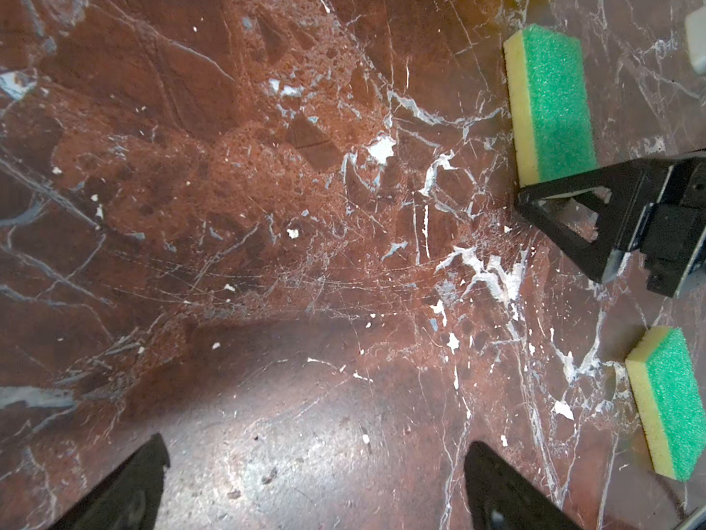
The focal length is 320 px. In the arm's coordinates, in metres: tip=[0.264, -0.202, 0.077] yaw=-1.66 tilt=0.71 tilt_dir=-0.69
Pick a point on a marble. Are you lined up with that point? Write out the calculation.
Marble: pixel (157, 241)
Where the gripper would land if it went straight down: (252, 402)
Error right in the image ~ -0.043 m
Error up in the image ~ 0.069 m
Image right, in the arm's axes = (cos(yaw), sin(yaw)) = (cos(-1.66), sin(-1.66)) = (-0.089, -0.996)
Image up, in the arm's axes = (-sin(yaw), cos(yaw)) = (0.996, -0.089)
Move = error right * image right + error up * image up = -0.043 * (-0.089, -0.996) + 0.069 * (0.996, -0.089) = (0.073, 0.037) m
Target = tip + move = (0.264, -0.202) + (0.073, 0.037) = (0.337, -0.165) m
Distance to move = sqrt(0.073**2 + 0.037**2) = 0.082 m
Lined up (within 0.02 m)? 0.082 >= 0.02, so no
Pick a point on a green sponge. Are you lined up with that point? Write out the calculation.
Green sponge: pixel (674, 419)
Where the gripper would land if it went straight down: (252, 402)
Error right in the image ~ 0.387 m
Error up in the image ~ -0.052 m
Image right, in the arm's axes = (cos(yaw), sin(yaw)) = (cos(-1.66), sin(-1.66)) = (-0.089, -0.996)
Image up, in the arm's axes = (-sin(yaw), cos(yaw)) = (0.996, -0.089)
Move = error right * image right + error up * image up = 0.387 * (-0.089, -0.996) + (-0.052) * (0.996, -0.089) = (-0.086, -0.381) m
Target = tip + move = (0.264, -0.202) + (-0.086, -0.381) = (0.178, -0.583) m
Distance to move = sqrt((-0.086)**2 + (-0.381)**2) = 0.391 m
Lined up (within 0.02 m)? 0.391 >= 0.02, so no
